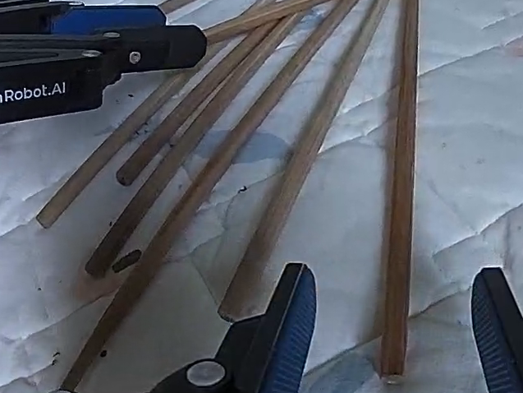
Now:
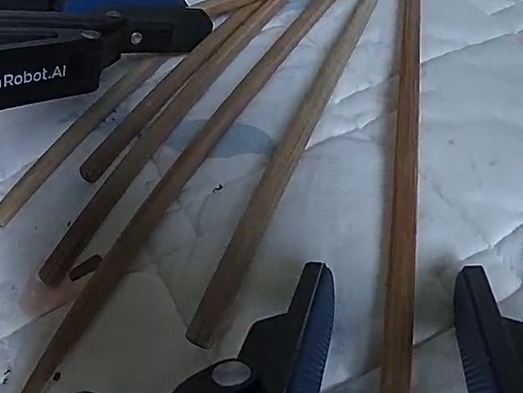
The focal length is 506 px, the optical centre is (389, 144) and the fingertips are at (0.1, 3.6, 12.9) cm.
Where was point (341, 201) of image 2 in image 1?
[348, 197]
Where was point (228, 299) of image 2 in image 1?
[254, 281]
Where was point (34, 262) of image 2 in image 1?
[79, 258]
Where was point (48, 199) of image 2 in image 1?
[89, 202]
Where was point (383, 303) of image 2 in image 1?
[384, 282]
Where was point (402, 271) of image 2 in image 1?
[400, 256]
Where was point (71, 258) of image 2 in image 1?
[113, 253]
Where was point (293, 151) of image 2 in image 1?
[308, 156]
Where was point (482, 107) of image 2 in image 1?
[472, 113]
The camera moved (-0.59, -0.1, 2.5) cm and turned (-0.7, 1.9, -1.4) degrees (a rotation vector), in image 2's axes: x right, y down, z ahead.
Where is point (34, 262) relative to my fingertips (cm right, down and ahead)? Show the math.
Match in image 1: (79, 258)
Lens distortion: too large to triangulate
Depth by eye: about 14.0 cm
Right of the camera: about -12.4 cm
Down from the camera: about 4.1 cm
Offset = (right, down, depth) - fingertips = (-12.4, 4.1, 14.0) - (0.1, 3.6, 12.9) = (-12.5, 0.5, 1.1) cm
Would the fingertips close on that exact spot? no
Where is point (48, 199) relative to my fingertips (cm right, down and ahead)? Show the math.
Match in image 1: (89, 202)
Lens distortion: too large to triangulate
Depth by eye: about 15.7 cm
Right of the camera: about -12.8 cm
Down from the camera: about 2.1 cm
Offset = (right, down, depth) - fingertips = (-12.8, 2.1, 15.7) - (0.1, 3.6, 12.9) = (-12.9, -1.5, 2.8) cm
Would the fingertips close on that exact spot? no
